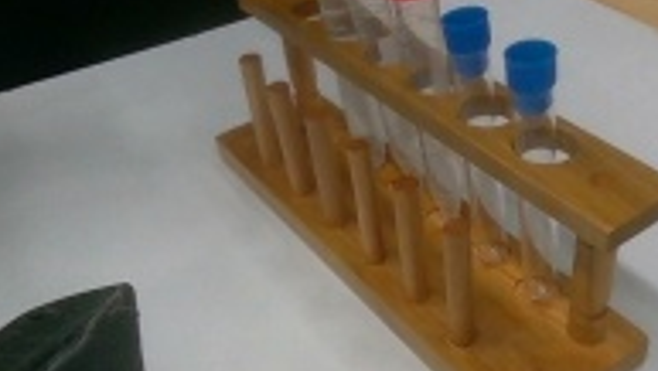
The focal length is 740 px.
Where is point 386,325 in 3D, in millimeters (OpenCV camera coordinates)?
(25, 58, 305)

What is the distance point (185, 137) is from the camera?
44.6 cm

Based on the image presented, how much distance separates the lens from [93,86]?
1.675ft

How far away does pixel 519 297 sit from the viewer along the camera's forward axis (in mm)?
288

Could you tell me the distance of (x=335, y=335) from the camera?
1.002ft

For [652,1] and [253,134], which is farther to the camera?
[652,1]

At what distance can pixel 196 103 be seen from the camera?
0.48m

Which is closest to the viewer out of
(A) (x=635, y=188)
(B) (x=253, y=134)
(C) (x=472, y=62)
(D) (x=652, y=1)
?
(A) (x=635, y=188)

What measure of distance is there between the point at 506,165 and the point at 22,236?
0.26 meters

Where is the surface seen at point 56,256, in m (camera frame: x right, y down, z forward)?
(-0.129, 0.036, 0.372)

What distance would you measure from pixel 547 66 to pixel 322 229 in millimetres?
146

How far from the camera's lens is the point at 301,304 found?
0.32 m

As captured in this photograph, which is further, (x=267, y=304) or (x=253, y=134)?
(x=253, y=134)

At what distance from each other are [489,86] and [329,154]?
0.266 ft

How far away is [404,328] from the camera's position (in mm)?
288

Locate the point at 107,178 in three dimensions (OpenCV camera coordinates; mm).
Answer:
(-118, -2, 421)

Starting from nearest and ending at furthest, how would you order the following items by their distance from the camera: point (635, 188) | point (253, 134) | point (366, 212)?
point (635, 188), point (366, 212), point (253, 134)

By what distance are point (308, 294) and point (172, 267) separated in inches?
2.74

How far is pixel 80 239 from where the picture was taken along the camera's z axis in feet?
1.25

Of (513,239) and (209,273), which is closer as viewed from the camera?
(513,239)

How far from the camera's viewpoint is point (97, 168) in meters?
0.43

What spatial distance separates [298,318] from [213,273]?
0.172 feet

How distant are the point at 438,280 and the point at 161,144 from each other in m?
0.21
